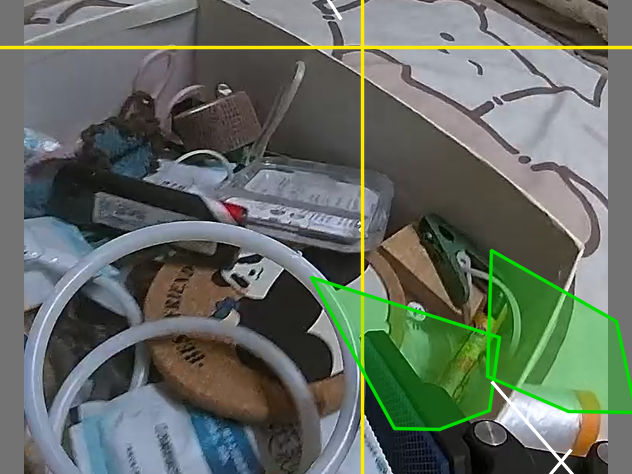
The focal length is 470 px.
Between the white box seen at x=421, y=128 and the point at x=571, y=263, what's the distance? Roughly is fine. It's about 9 centimetres.
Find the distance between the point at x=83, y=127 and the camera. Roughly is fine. About 25 centimetres from the camera.
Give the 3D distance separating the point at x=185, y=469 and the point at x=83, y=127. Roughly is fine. Roughly 21 centimetres in a straight line.
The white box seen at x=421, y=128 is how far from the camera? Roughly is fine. 22 centimetres, roughly.
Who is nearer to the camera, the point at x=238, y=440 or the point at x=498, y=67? Pretty sure it's the point at x=238, y=440.
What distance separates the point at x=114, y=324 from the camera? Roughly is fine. Roughly 16 centimetres.
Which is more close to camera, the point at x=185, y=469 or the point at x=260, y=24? The point at x=185, y=469 is the nearer one.
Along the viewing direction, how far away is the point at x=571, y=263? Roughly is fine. Approximately 18 centimetres.
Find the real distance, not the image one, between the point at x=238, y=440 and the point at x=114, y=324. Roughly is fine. 6 centimetres or so.
